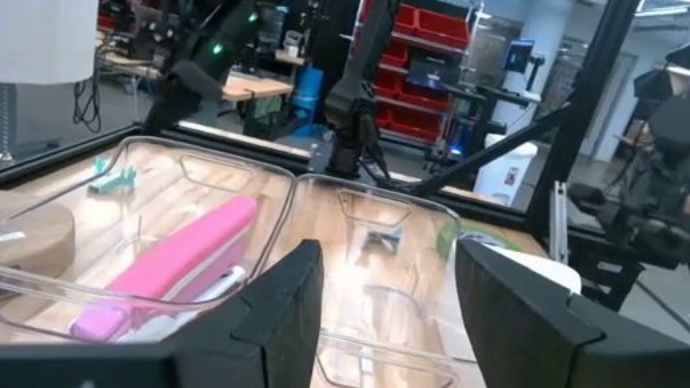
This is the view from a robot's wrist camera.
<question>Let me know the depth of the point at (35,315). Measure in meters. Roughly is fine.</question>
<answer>approximately 0.32 meters</answer>
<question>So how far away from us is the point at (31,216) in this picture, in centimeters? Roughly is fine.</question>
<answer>approximately 39 centimeters</answer>
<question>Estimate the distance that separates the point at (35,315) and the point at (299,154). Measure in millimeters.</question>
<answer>approximately 589 millimeters</answer>
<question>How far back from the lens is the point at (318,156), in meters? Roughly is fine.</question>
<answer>approximately 0.80 meters</answer>
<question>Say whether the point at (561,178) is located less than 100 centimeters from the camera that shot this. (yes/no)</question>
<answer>yes</answer>
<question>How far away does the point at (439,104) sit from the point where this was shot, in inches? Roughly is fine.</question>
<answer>approximately 168 inches</answer>
